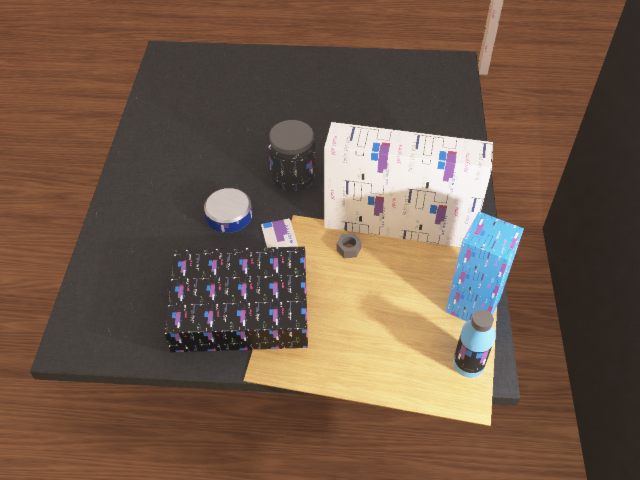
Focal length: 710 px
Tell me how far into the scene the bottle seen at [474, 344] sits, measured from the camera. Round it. Depth: 40 inches.
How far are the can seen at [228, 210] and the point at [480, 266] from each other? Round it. Around 18 inches, point to point.
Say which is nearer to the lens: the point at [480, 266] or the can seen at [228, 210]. That would be the point at [480, 266].
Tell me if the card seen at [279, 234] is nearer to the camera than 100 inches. yes
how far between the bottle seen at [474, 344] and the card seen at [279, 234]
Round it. Approximately 17 inches.
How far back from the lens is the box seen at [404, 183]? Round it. I'd say 46 inches.
